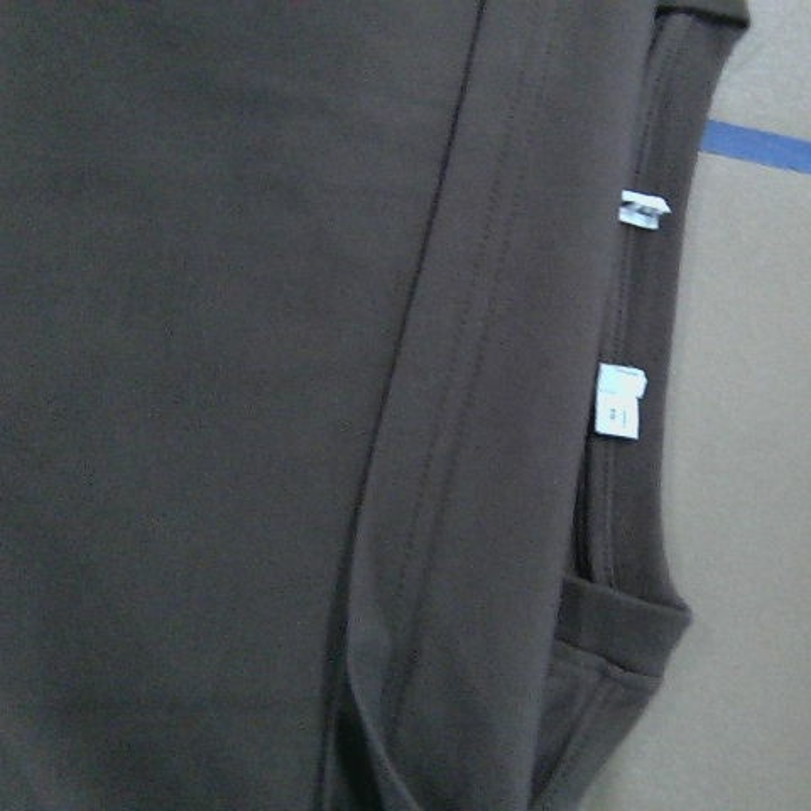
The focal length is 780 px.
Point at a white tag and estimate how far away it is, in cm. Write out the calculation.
Pixel: (620, 384)
Endpoints: (614, 434), (623, 367)
Size in pixels = sqrt((623 - 614)^2 + (434 - 367)^2) = 68 px
Real size: about 1.8 cm
Distance = focal length * real size / size in pixels = 780 * 1.8 / 68 = 20.6 cm
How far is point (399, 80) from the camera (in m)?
0.21
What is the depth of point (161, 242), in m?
0.20
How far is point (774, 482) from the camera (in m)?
0.22
